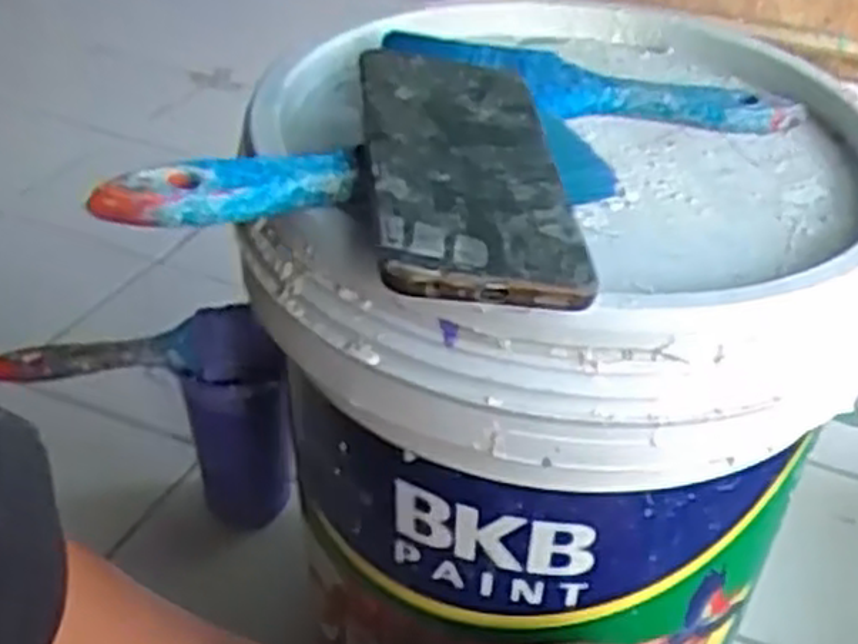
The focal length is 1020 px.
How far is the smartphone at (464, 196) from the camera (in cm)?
38.4
